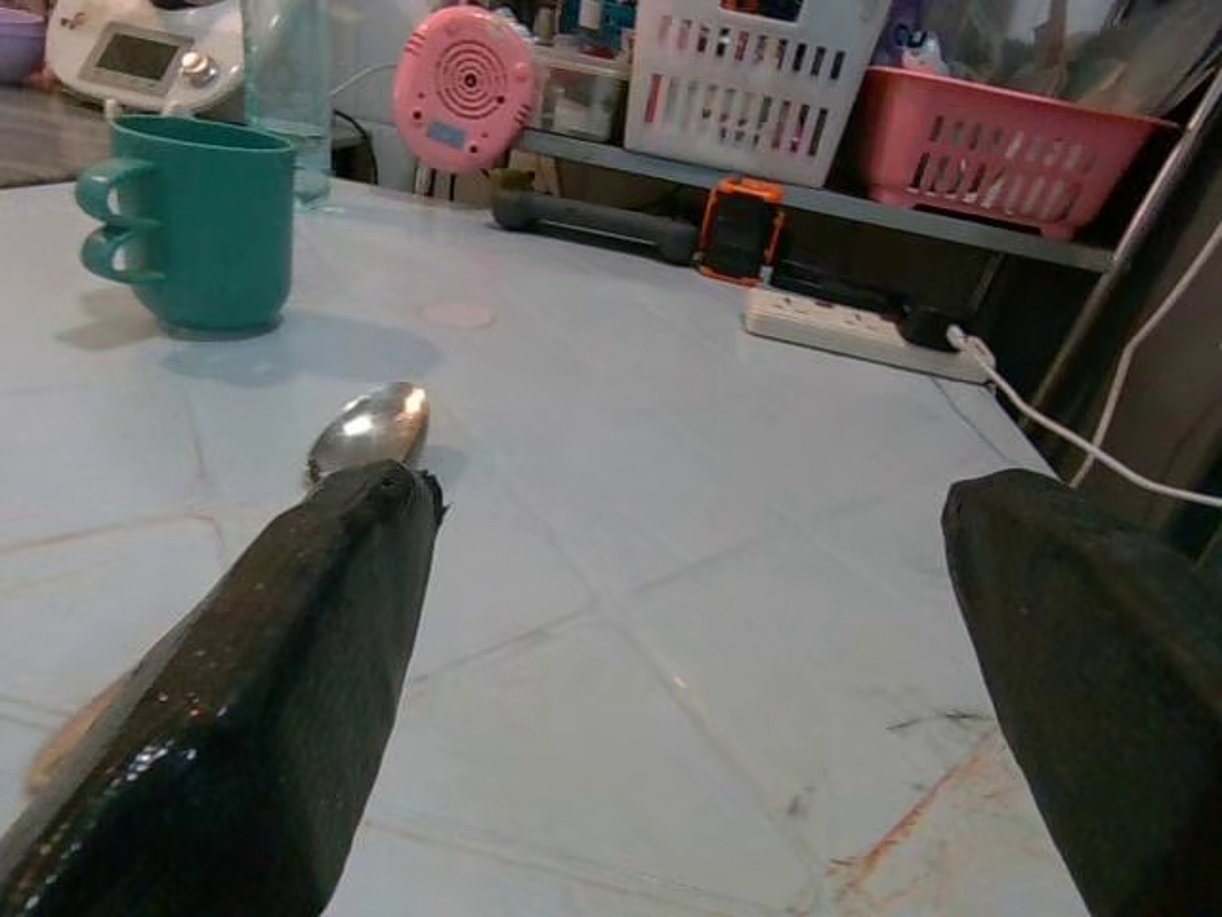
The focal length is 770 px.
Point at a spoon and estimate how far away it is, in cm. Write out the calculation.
Pixel: (365, 430)
Edges: (315, 442), (427, 420)
Size in the image = √((427 − 315)² + (442 − 420)²) = 114 px
Actual size ≈ 4.3 cm
Depth = focal length × actual size / size in the image = 770 × 4.3 / 114 = 29.0 cm
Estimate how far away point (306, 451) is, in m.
0.312
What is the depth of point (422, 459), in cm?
32.5
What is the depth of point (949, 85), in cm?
70.3
